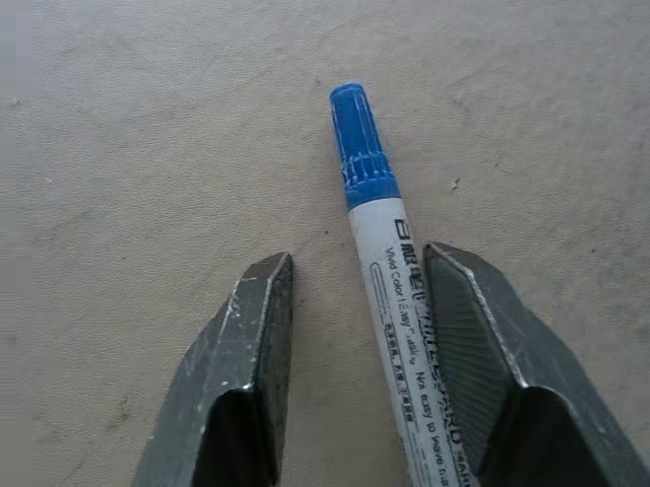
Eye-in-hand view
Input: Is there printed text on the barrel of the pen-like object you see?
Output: Yes, there is.
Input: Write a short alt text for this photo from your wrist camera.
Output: A capped marker lies on a plain pale surface between two dark gripper jaws.
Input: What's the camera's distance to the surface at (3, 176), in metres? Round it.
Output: 0.12
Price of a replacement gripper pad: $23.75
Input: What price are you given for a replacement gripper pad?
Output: $23.75
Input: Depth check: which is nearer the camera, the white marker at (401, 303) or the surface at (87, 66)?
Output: white marker at (401, 303)
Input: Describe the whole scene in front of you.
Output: A marker with a white barrel and a blue cap lies on a plain greyish-beige surface marked with a few small specks and scuffs. Two dark metallic gripper jaws reach in from the bottom of the view, one on each side of the marker.
